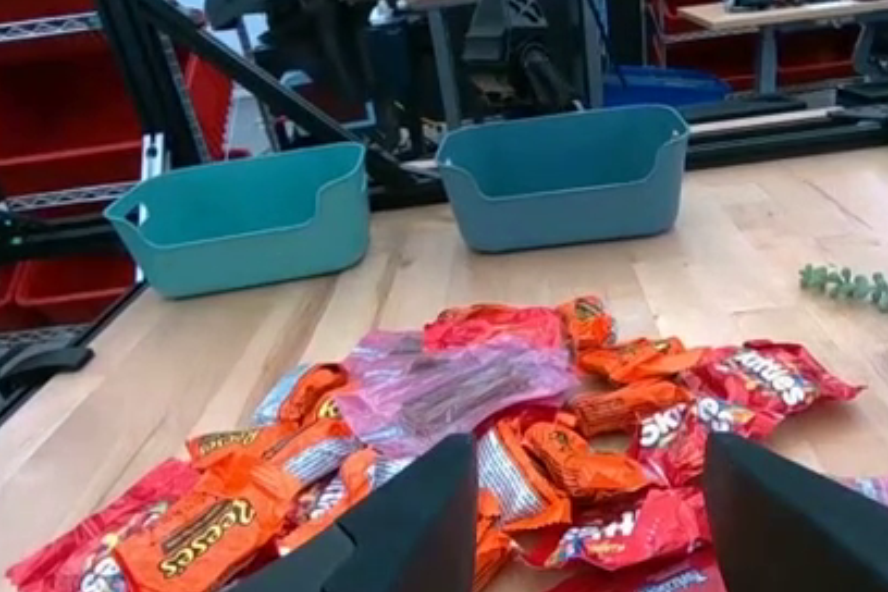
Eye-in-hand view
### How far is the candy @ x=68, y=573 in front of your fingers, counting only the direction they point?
139 millimetres

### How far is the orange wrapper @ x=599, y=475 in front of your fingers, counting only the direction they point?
156 millimetres

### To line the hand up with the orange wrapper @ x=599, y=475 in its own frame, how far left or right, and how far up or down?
18 millimetres to the right, 100 millimetres down

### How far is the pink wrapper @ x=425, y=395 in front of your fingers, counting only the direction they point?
228 millimetres

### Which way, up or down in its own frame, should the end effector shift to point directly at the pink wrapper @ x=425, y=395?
down

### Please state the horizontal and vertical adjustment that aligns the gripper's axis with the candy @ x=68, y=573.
201 millimetres to the left, 136 millimetres down

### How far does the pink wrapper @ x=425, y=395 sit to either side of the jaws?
64 millimetres to the left

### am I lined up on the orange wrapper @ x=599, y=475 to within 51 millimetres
nope

